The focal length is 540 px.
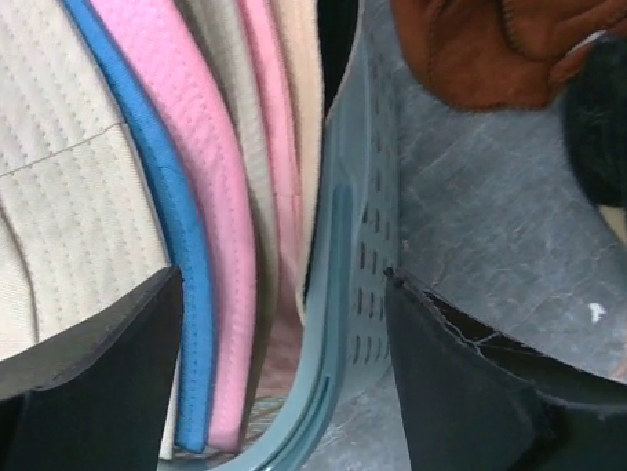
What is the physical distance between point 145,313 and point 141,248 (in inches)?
2.56

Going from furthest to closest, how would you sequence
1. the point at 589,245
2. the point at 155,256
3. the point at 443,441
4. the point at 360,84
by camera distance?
the point at 589,245
the point at 360,84
the point at 155,256
the point at 443,441

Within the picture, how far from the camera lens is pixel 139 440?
0.326ft

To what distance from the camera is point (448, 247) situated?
1.115 ft

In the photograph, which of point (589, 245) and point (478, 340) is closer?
point (478, 340)

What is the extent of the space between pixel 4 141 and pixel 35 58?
27 millimetres

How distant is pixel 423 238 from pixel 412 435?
9.51 inches

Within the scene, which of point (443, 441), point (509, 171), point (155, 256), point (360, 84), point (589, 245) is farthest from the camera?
point (509, 171)

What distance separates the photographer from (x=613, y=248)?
0.995ft

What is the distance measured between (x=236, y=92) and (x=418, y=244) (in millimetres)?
215

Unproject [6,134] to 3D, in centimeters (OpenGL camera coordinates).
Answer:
(-9.3, 3.1, -15.7)

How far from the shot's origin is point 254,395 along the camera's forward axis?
186mm

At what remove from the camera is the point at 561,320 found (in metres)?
0.307

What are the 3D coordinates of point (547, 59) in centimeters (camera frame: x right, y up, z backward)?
(14.1, 10.6, -32.7)

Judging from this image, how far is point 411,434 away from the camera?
0.114 metres

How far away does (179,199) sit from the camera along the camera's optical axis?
0.162 meters

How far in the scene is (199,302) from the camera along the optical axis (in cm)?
17.2

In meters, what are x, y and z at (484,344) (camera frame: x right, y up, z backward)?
(0.030, -0.019, -0.095)

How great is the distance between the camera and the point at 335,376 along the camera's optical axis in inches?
7.00

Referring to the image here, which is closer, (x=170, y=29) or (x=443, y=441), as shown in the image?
(x=443, y=441)

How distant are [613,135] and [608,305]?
92 mm

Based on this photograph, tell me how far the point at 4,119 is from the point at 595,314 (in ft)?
0.975

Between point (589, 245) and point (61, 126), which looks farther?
point (589, 245)
